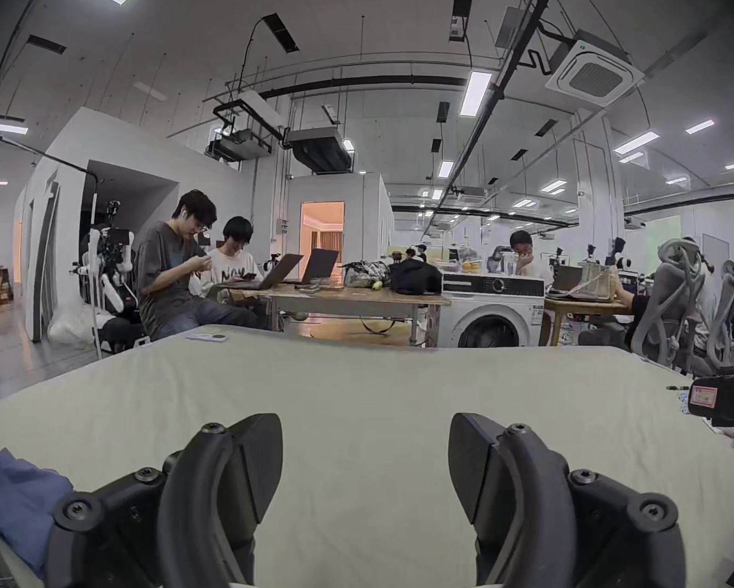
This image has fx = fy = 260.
1. What's the camera's distance to the surface at <316, 509>? Answer in cm. Use a full sentence.
The camera is separated from the surface at <316, 509> by 24.8 cm.
2. What's the camera's distance to the surface at <416, 372>? Answer in cm. Use a full sentence.
The camera is separated from the surface at <416, 372> by 72.0 cm.
3. What's the camera's distance to the surface at <374, 395>? Answer in cm. Use a full sentence.
The camera is separated from the surface at <374, 395> by 57.7 cm.
4. What's the camera's distance to the surface at <177, 379>? Answer in cm. Use a full sentence.
The camera is separated from the surface at <177, 379> by 52.3 cm.
5. What's the camera's distance to the surface at <234, 189>? Answer in cm. Use a full sentence.
The camera is separated from the surface at <234, 189> by 521.1 cm.
6. What's the camera's distance to the surface at <217, 302>? Answer in cm. Use a full sentence.
The camera is separated from the surface at <217, 302> by 139.5 cm.
7. The surface at <416, 372> from the surface at <374, 395>, distance? Answer in cm. Use a full sentence.
Between the surface at <416, 372> and the surface at <374, 395>, the distance is 19.0 cm.
8. Distance of the surface at <249, 194> from the lens? Answer in cm. Use a full sentence.
The estimated depth of the surface at <249, 194> from the camera is 560.1 cm.
